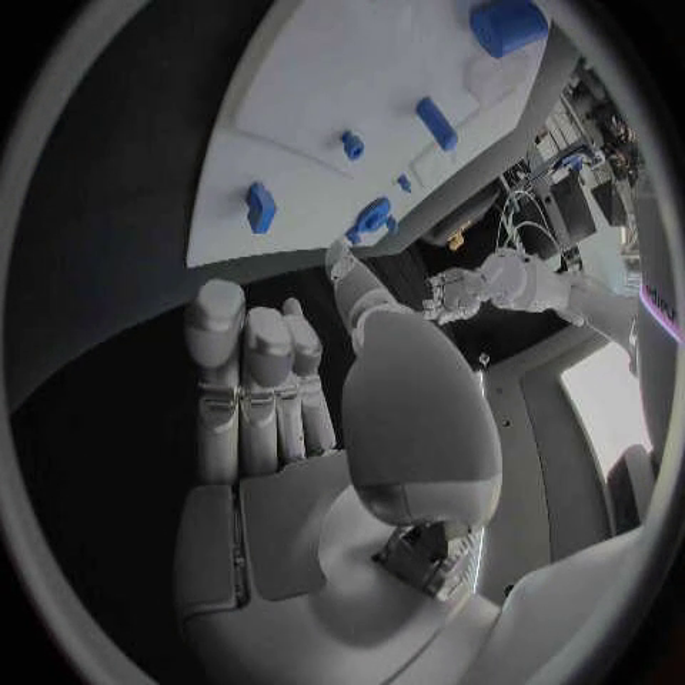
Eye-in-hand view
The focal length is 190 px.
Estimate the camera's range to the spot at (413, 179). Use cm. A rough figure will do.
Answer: 23
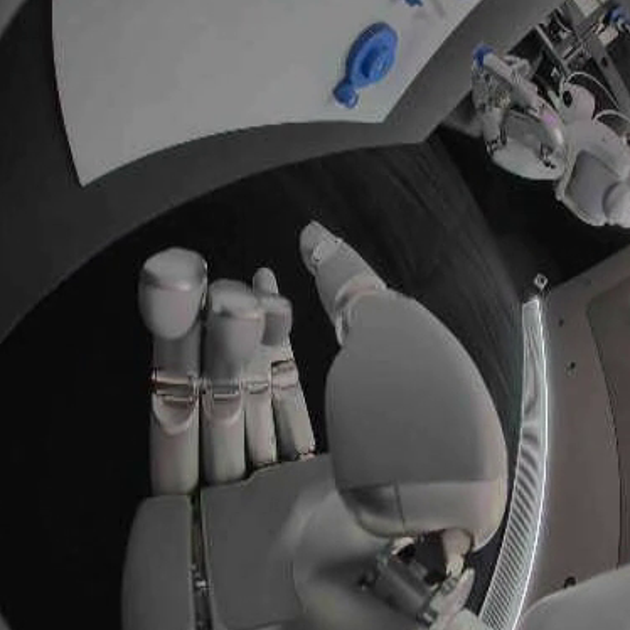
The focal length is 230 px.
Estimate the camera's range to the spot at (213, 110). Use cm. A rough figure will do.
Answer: 13
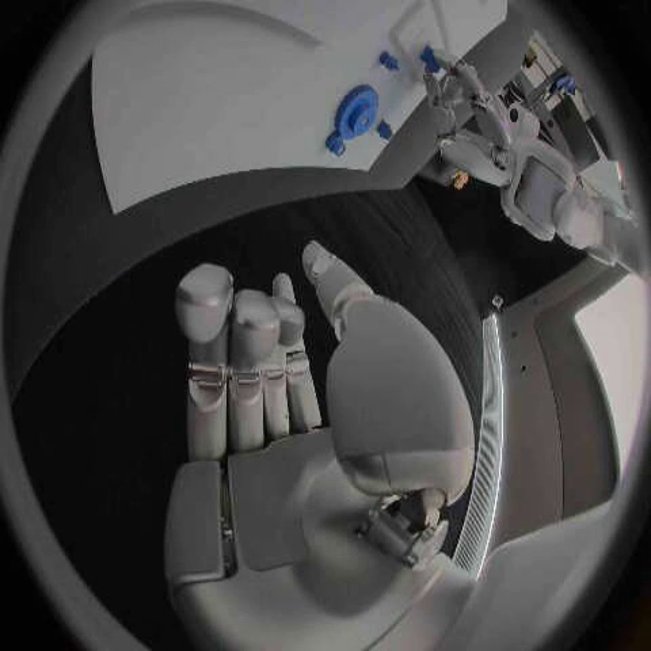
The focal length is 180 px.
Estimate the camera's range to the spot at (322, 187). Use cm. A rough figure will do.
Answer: 29
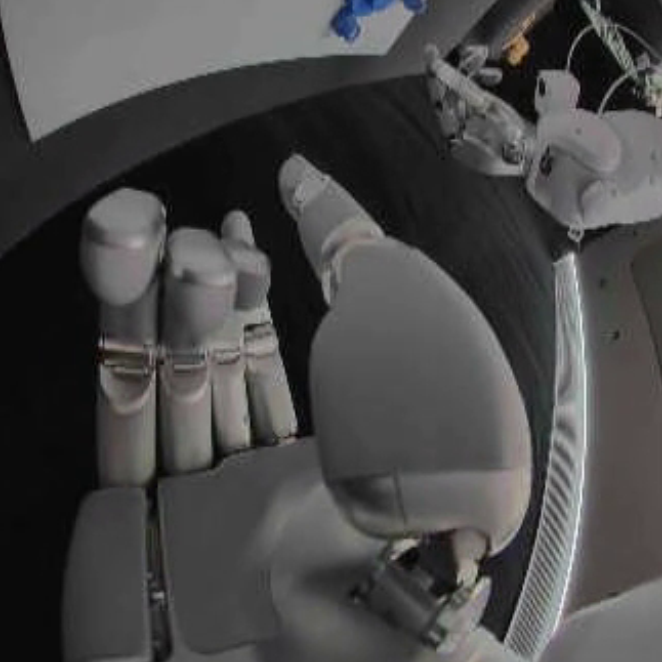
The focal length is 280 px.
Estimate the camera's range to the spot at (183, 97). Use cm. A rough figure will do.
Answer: 14
